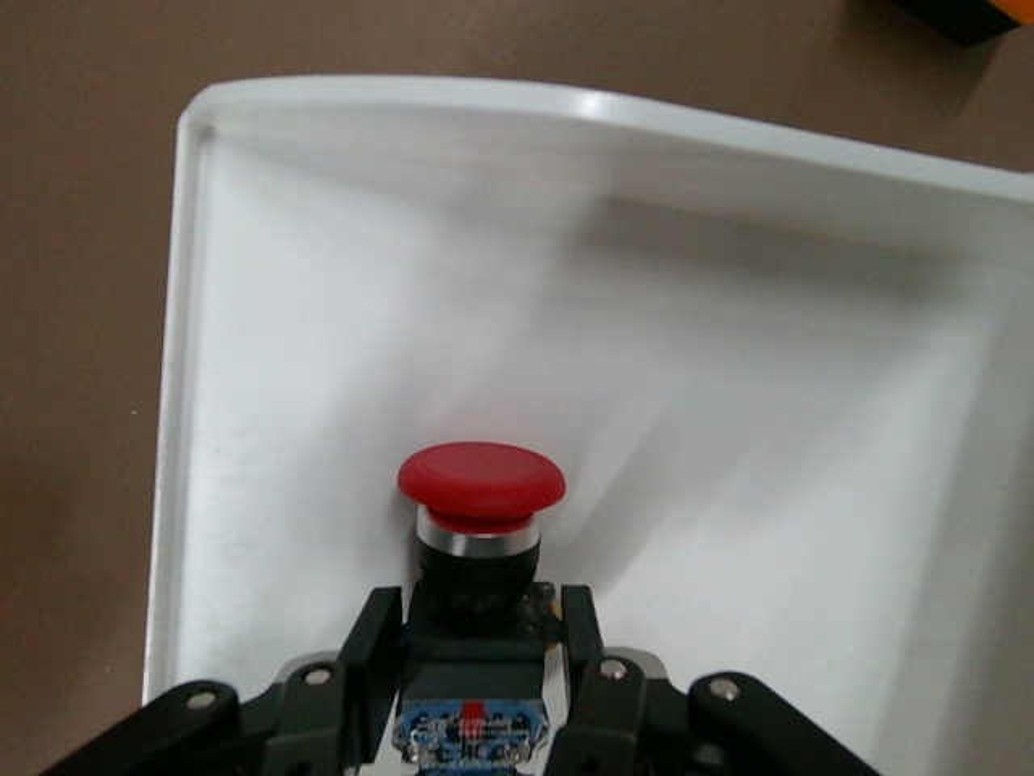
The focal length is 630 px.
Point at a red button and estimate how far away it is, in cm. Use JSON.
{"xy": [479, 485], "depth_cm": 14.6}
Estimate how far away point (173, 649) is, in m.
0.165
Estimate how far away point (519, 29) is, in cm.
28.3
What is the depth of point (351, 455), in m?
0.169
